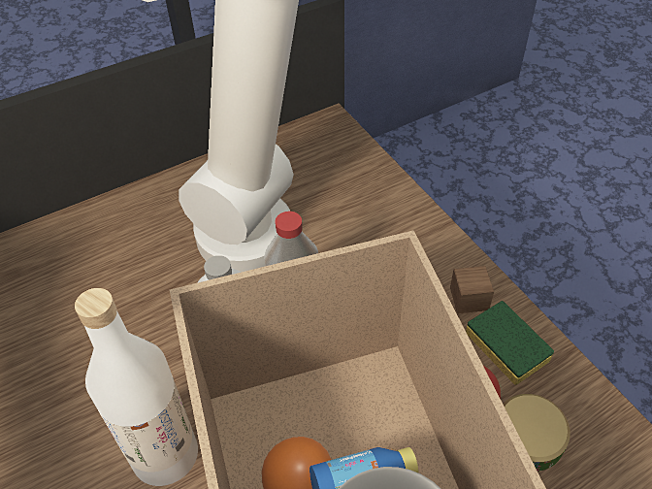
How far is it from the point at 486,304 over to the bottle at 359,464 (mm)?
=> 332 millimeters.
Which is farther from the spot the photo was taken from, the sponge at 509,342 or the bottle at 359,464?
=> The sponge.
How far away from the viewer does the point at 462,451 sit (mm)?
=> 727 millimeters.
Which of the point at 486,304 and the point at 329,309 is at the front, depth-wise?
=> The point at 329,309.
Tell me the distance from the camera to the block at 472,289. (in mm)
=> 902 millimeters.
